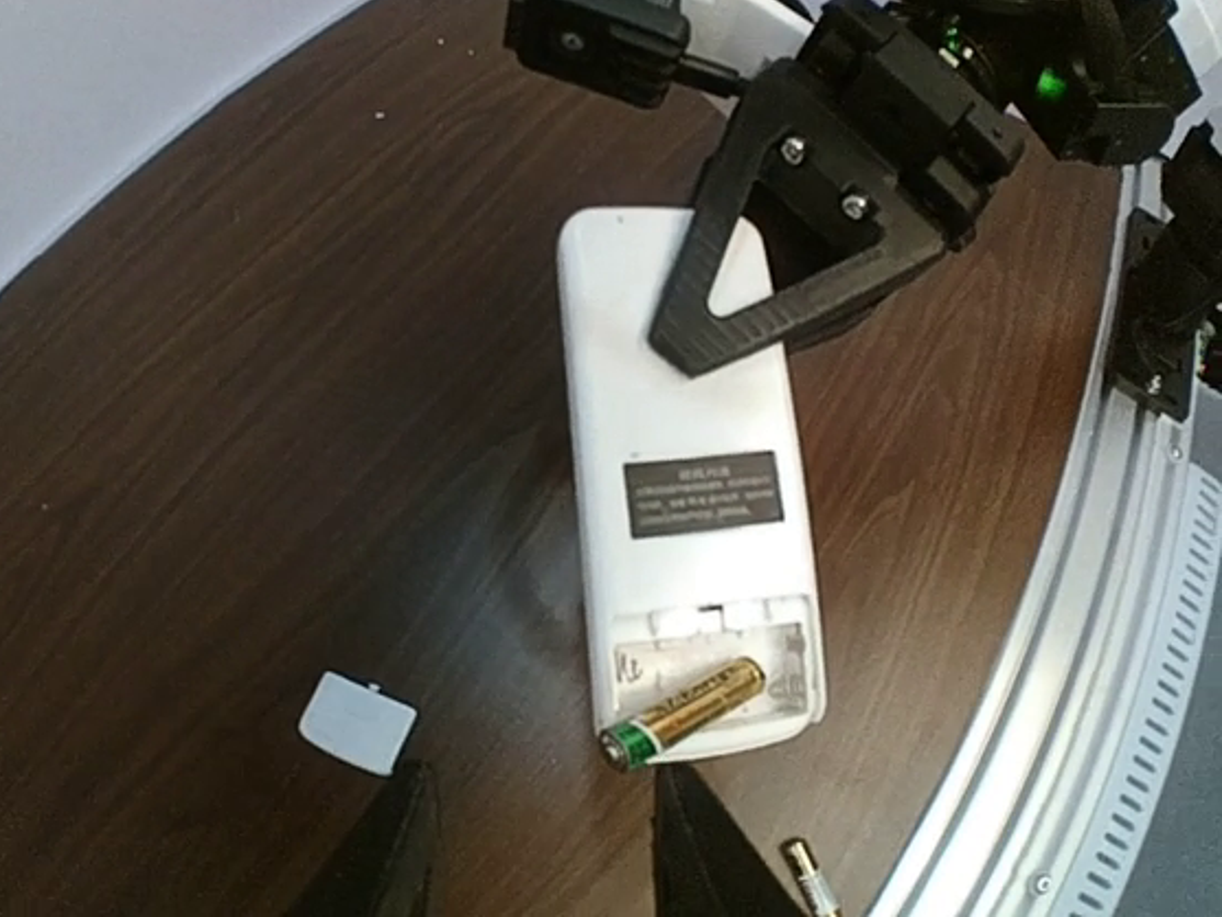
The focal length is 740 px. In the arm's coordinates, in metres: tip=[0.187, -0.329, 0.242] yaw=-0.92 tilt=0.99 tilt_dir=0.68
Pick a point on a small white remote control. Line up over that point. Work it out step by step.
Small white remote control: pixel (692, 501)
Going straight down, the gripper lands at: (574, 817)
Offset right in the picture ≈ 0.030 m
Offset up in the picture ≈ 0.064 m
Picture right, in the arm's axes = (cos(yaw), sin(yaw)) = (cos(-0.92), sin(-0.92)) = (0.606, -0.796)
Picture up, in the arm's axes = (-sin(yaw), cos(yaw)) = (0.796, 0.606)
Move = offset right * picture right + offset up * picture up = 0.030 * (0.606, -0.796) + 0.064 * (0.796, 0.606) = (0.069, 0.015) m
Target = tip + move = (0.187, -0.329) + (0.069, 0.015) = (0.256, -0.314) m
Length of the move = sqrt(0.069^2 + 0.015^2) = 0.071 m
Already lined up (within 0.02 m)? 0.071 >= 0.02, so no
